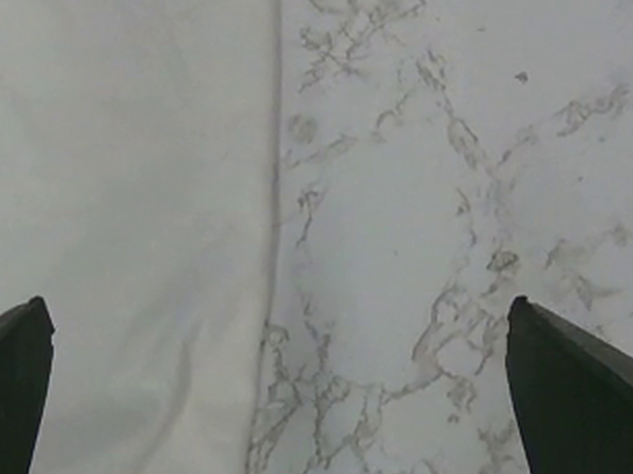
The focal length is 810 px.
The vector from the surface at (126, 114) to the surface at (180, 5) has a length of 2 in.
From the lens, the surface at (293, 38) is about 13 in away.
Measured from the camera, the surface at (442, 182) is 13 in away.
The surface at (477, 400) sits 12 in from the camera.
Relative to the camera, the surface at (582, 19) sits at a depth of 14 in.
The surface at (522, 285) is at a depth of 12 in.
The scene depth at the surface at (180, 5) is 13 in.
